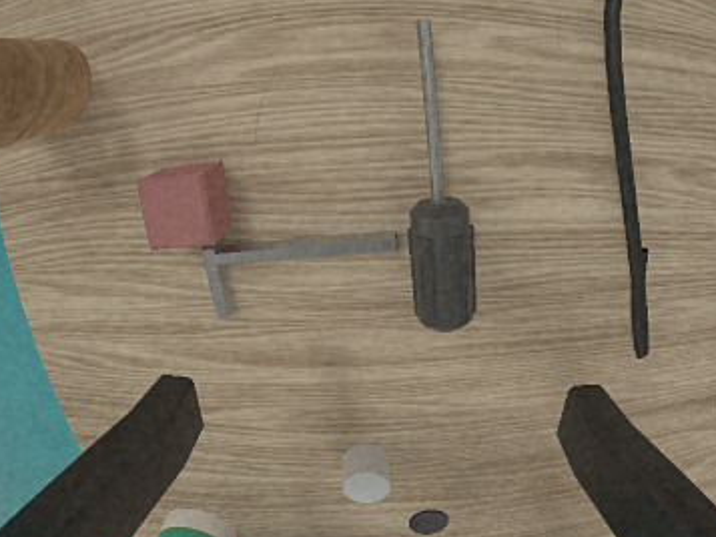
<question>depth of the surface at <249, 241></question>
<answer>18.7 centimeters</answer>
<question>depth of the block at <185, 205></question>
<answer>15.4 centimeters</answer>
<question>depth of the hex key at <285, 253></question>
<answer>18.1 centimeters</answer>
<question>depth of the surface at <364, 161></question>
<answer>17.4 centimeters</answer>
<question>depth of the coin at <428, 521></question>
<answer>25.1 centimeters</answer>
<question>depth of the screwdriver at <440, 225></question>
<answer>16.0 centimeters</answer>
